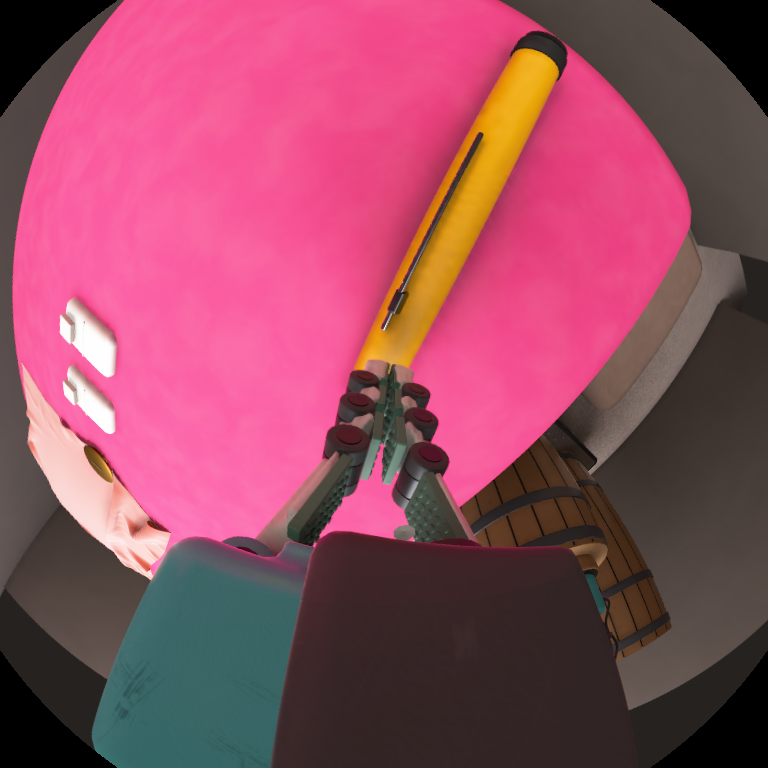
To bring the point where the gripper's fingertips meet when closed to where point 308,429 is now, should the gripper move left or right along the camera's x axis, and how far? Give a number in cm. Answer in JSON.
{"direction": "left", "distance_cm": 6.8}

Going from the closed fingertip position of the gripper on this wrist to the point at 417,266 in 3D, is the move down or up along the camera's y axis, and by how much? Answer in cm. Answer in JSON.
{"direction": "up", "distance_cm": 7.4}

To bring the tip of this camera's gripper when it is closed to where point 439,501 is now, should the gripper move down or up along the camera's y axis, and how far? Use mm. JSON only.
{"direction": "down", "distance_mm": 29}

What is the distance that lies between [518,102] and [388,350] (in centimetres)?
19.0

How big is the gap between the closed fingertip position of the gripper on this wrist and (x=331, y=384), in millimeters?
85

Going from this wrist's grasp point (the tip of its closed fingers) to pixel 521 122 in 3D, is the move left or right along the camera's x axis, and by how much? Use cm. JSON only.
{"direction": "right", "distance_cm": 8.3}

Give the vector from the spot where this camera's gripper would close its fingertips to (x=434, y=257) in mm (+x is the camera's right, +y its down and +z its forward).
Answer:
(28, -79, 1)

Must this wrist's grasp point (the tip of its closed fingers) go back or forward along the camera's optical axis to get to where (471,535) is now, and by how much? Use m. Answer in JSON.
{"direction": "back", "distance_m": 0.083}

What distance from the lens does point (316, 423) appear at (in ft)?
0.788

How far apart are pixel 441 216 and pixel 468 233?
0.020 metres

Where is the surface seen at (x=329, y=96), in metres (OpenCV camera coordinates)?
(-0.039, -0.204, 0.122)

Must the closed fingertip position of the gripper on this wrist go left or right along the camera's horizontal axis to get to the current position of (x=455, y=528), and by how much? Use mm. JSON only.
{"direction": "right", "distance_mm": 18}

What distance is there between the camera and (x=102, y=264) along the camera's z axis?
0.553 feet

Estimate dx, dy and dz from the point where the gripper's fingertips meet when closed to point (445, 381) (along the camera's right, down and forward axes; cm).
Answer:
(4.8, -0.7, 6.9)

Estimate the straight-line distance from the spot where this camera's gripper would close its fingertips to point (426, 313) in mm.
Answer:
58

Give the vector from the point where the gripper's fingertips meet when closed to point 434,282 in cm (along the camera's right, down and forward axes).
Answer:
(2.9, -6.5, 0.8)

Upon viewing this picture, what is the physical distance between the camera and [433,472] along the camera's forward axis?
0.287 feet

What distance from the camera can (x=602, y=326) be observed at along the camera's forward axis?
0.191 metres

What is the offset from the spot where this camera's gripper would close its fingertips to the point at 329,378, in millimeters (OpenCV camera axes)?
(-44, -10, 71)
